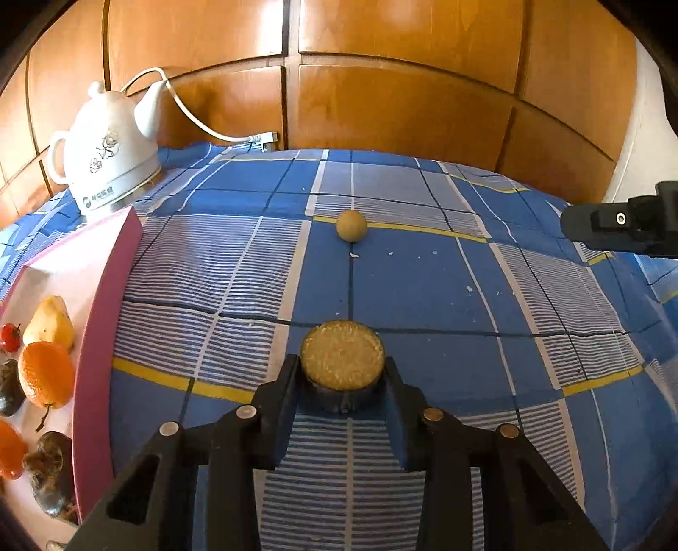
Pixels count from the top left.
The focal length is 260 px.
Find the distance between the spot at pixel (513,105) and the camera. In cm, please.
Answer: 27.8
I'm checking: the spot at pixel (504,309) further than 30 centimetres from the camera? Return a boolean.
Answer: False
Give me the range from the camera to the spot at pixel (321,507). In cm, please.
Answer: 7.6
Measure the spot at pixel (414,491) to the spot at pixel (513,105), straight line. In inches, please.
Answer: 20.8
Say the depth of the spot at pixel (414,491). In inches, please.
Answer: 3.2
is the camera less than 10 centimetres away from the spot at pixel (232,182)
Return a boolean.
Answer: False
